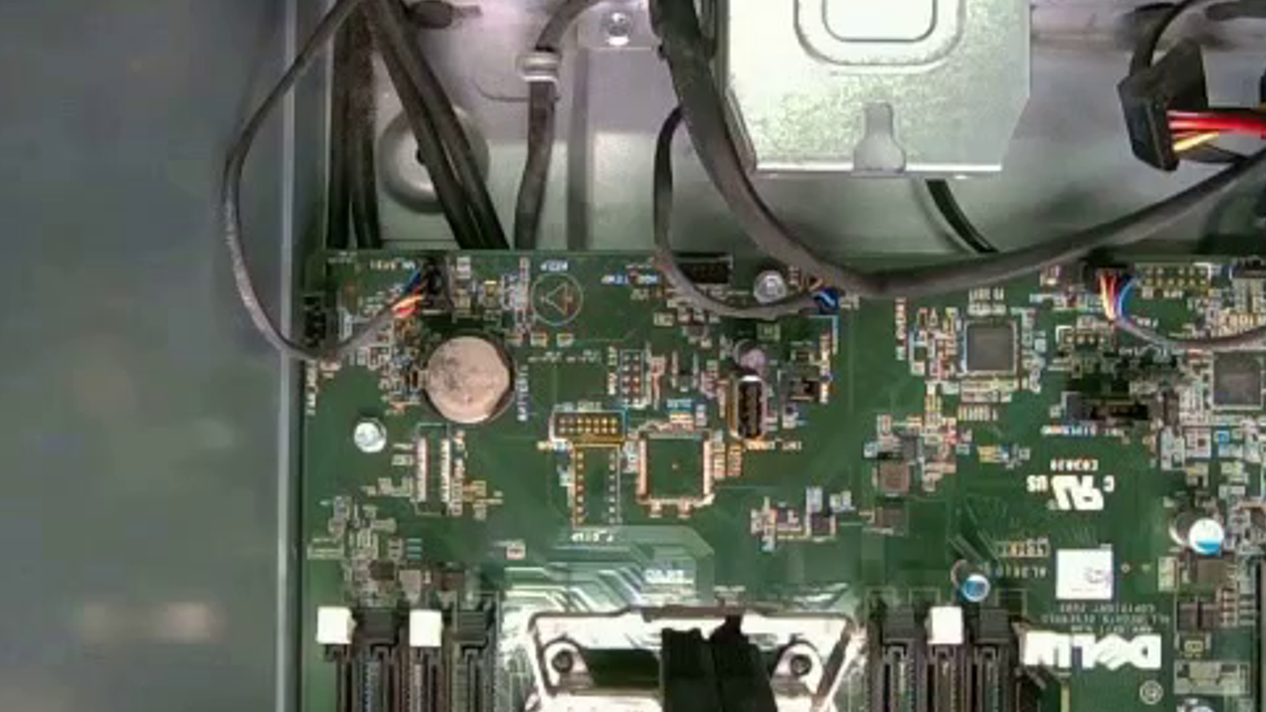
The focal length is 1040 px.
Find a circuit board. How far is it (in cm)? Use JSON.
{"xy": [994, 521], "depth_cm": 24.3}
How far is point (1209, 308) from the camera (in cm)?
24.3
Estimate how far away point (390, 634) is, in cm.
23.0
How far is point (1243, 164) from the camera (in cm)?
22.4
